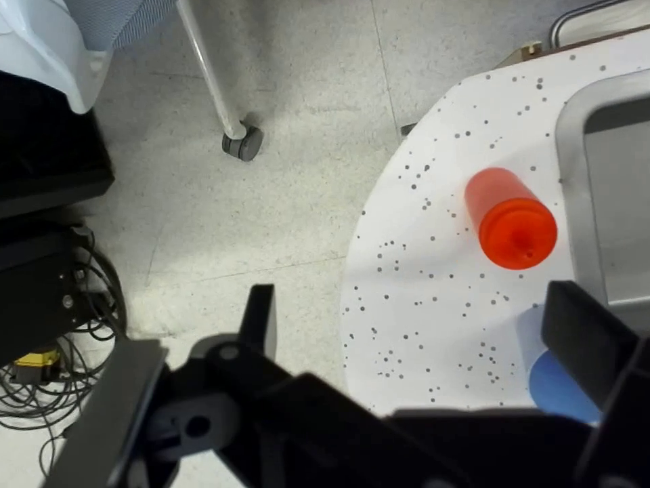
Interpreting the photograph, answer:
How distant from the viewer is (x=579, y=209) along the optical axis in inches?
12.03

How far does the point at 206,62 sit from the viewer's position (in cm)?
76.5

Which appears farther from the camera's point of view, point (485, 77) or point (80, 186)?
point (80, 186)

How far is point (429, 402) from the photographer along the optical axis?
0.349 meters

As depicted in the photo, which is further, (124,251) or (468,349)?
(124,251)

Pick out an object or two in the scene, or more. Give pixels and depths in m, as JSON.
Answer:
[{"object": "sauce bottle", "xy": [514, 220], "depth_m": 0.210}, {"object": "blue cup", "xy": [552, 379], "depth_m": 0.245}]

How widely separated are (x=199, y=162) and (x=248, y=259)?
210 mm

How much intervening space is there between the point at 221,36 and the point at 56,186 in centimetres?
38.7

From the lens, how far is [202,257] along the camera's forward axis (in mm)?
1001

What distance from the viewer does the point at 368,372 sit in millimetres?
354

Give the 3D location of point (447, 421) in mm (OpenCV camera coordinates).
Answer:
(23, 34, 95)

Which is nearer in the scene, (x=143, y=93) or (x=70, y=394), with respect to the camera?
(x=143, y=93)

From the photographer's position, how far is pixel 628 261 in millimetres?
346

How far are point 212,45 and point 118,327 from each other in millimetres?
618

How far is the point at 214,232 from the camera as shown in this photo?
0.981 m

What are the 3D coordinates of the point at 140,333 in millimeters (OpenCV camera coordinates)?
(-402, 194, 1083)

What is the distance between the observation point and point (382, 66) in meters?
0.830
